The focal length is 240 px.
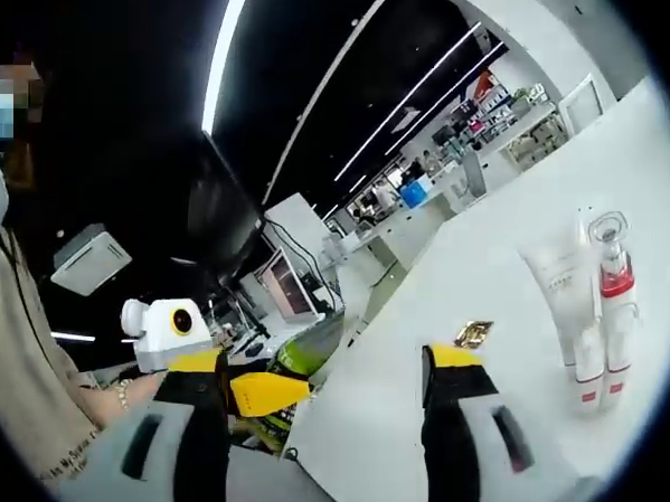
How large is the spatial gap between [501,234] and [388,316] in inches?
16.56

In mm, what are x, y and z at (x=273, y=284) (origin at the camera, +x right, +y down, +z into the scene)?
(-232, 128, 866)

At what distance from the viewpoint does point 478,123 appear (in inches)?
140.26

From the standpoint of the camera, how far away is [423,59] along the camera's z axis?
297.0 centimetres

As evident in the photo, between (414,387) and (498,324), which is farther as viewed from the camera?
(414,387)

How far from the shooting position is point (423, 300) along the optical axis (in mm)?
619

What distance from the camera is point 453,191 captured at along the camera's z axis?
8.860 ft

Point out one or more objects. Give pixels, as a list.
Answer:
- white tube [559,286]
- red band [617,283]

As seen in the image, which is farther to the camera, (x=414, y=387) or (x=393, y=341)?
(x=393, y=341)

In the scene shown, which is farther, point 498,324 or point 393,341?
point 393,341

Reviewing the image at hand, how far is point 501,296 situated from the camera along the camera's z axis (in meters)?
0.359

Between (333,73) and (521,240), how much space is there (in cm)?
296.9

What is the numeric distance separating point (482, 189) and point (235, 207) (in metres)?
1.892

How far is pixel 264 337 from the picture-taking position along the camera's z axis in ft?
4.725

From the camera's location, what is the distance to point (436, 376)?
71 millimetres

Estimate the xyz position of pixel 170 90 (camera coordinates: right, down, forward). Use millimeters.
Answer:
(-1310, -1304, 1205)

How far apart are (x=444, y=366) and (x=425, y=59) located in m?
4.845

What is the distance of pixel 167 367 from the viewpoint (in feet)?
0.469
